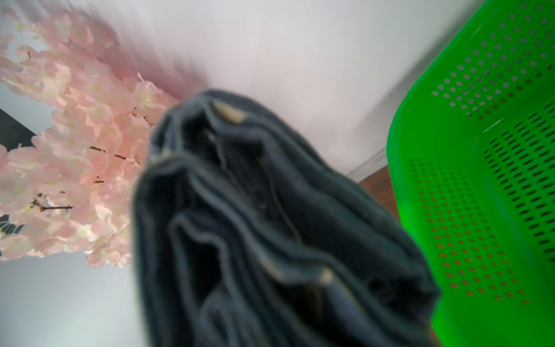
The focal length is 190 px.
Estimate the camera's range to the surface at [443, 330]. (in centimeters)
The range from the camera to the surface at [443, 330] is 13.6 centimeters.
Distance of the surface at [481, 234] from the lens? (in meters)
The surface at [481, 234] sits 0.186 meters from the camera.
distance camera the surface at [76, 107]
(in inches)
From the viewpoint of this photo, the surface at [76, 107] is 10.3 inches away.
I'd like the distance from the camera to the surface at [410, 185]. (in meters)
The z-distance from the camera to the surface at [410, 185] is 0.205 meters.
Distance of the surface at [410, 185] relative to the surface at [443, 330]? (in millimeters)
Measured point to point, the surface at [443, 330] and the surface at [410, 185] are 117 millimeters apart.
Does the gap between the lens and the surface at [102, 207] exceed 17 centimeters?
yes
